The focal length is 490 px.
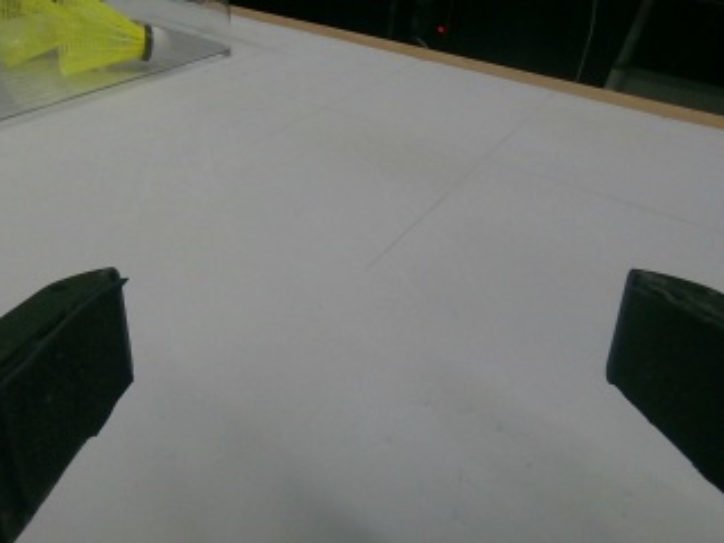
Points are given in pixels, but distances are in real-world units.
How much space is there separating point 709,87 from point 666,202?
1455 millimetres

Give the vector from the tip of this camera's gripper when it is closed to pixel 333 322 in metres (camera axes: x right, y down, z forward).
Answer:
(-0.012, 0.013, 0.074)

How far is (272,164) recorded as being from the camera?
0.278 m

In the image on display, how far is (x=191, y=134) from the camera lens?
11.74 inches

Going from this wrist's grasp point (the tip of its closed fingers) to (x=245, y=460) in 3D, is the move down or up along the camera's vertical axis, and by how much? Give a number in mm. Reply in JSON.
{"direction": "down", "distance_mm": 49}

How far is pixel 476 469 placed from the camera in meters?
0.147

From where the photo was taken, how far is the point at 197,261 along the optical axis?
0.207 metres

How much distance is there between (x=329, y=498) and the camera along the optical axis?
0.443 feet

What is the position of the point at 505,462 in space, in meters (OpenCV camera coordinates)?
(0.042, 0.057, 0.149)

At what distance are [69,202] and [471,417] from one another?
0.685 ft

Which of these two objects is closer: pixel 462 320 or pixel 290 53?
pixel 462 320

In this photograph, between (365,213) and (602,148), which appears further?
(602,148)

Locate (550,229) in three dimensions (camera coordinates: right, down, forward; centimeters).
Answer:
(9.3, -2.1, 25.0)

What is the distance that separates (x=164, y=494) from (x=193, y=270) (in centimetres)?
9.6

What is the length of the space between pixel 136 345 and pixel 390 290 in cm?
9.9

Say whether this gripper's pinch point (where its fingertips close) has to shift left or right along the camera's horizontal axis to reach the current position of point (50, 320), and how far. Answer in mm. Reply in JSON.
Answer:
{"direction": "left", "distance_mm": 44}

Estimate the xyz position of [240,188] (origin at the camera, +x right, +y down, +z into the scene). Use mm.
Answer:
(-64, -43, 254)

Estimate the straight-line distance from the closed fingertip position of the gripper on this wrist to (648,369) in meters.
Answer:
0.055

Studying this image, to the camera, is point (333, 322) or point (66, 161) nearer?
point (333, 322)

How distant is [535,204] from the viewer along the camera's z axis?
266 millimetres

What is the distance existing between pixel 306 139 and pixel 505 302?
0.547ft

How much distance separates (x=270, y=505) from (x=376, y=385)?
0.171ft

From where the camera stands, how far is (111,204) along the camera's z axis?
0.233m

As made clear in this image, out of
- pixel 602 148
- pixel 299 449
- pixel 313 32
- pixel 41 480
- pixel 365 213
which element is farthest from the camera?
pixel 313 32

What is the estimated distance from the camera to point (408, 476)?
0.468 feet

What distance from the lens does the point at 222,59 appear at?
411mm

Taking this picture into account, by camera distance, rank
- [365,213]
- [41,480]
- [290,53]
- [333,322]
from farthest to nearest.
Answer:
[290,53] → [365,213] → [333,322] → [41,480]
